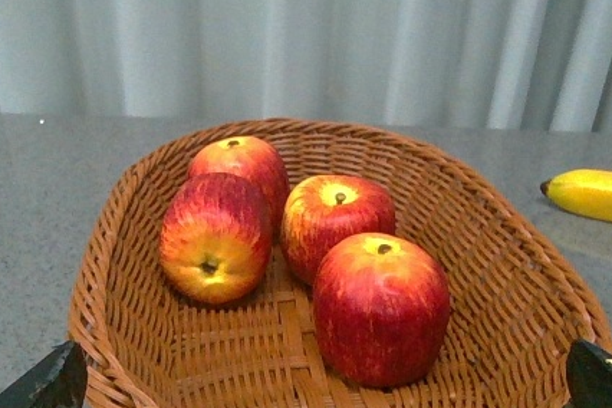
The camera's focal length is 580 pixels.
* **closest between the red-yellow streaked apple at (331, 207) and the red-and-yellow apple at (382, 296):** The red-and-yellow apple
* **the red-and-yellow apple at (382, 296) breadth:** 65 millimeters
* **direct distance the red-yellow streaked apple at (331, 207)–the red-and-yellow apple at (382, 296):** 85 millimeters
